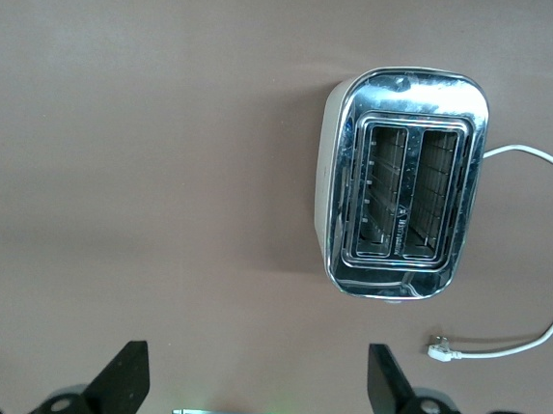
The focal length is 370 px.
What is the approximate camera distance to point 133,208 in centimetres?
58.2

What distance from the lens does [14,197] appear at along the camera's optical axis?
1.902ft

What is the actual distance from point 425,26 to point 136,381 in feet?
1.793

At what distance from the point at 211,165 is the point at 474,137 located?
35.3 centimetres

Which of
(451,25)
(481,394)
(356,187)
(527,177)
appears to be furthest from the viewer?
(481,394)

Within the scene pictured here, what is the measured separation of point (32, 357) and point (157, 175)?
1.351ft

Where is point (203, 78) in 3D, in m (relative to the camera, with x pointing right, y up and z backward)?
(-0.103, 0.180, -0.530)

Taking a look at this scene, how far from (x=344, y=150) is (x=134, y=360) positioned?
292mm

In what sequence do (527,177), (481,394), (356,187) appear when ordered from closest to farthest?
(356,187), (527,177), (481,394)

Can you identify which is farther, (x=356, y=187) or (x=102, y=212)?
(x=102, y=212)

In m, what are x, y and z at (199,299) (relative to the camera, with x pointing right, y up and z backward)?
(-0.128, -0.155, -0.622)

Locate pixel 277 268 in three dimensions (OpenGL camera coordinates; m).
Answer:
(0.002, -0.100, -0.606)

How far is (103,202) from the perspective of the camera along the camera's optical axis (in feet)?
1.901

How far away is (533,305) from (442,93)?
1.538 feet

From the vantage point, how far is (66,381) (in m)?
0.670

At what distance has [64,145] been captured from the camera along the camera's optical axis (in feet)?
1.829

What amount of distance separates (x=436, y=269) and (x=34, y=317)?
2.110 ft

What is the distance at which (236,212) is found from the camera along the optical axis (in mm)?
581

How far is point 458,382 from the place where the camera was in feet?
2.162

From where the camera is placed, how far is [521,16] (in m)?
0.502

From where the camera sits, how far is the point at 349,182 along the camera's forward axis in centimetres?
38.5

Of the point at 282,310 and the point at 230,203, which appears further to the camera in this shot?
the point at 282,310

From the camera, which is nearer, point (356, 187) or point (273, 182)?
point (356, 187)
